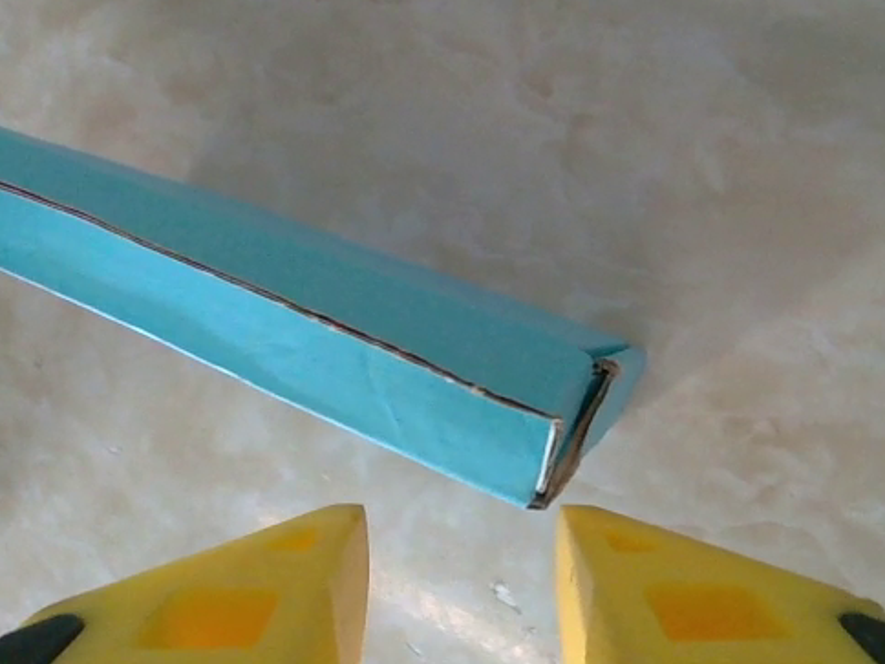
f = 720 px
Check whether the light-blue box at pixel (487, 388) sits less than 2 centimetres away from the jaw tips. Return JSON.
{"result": false}

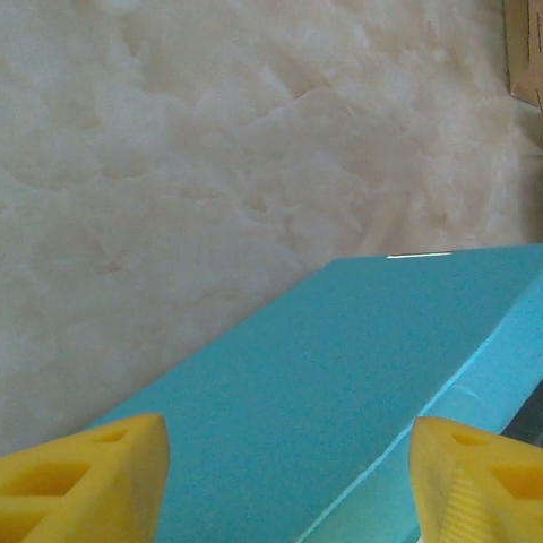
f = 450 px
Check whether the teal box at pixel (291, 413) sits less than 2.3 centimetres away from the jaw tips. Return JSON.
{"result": false}

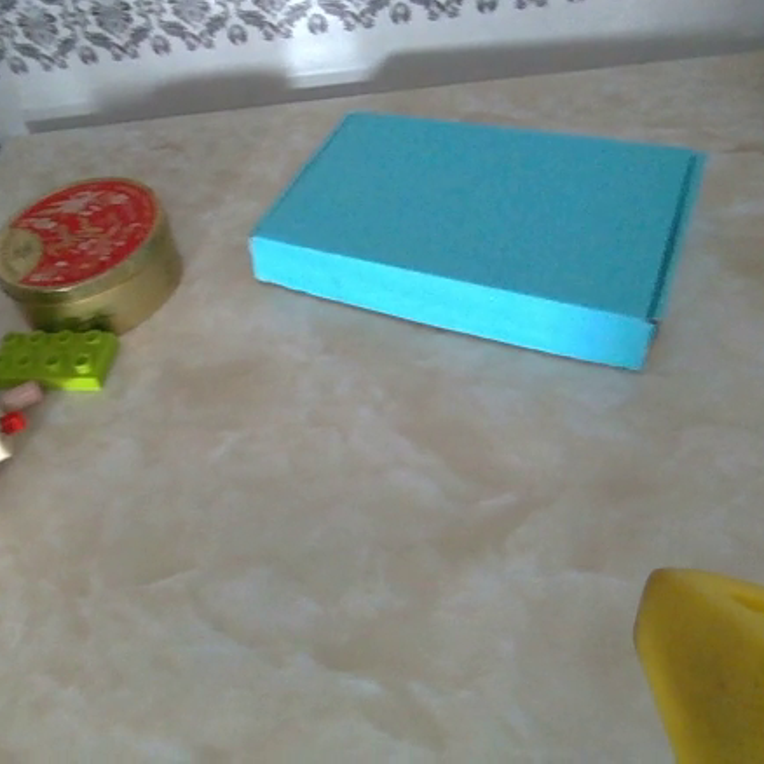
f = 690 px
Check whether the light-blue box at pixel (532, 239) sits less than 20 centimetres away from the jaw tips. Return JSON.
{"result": false}

